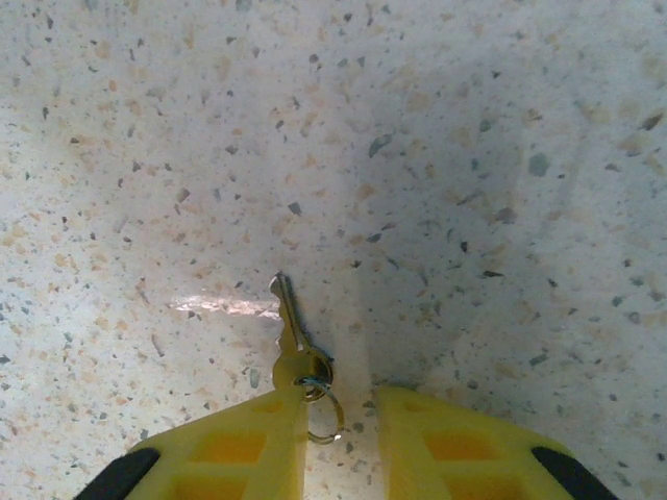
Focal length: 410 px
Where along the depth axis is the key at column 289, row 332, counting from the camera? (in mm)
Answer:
92
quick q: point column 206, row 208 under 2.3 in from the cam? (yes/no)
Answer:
No
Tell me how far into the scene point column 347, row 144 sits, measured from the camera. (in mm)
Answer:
79
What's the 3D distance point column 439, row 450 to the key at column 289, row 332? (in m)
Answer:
0.039
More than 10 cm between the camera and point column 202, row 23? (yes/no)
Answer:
No
